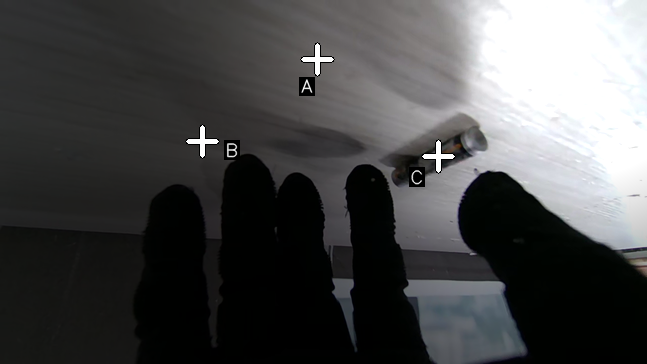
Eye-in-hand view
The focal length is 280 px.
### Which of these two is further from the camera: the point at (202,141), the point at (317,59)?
the point at (202,141)

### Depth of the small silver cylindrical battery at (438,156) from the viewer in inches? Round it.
about 4 in

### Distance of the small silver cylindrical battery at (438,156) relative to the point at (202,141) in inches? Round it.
about 4 in

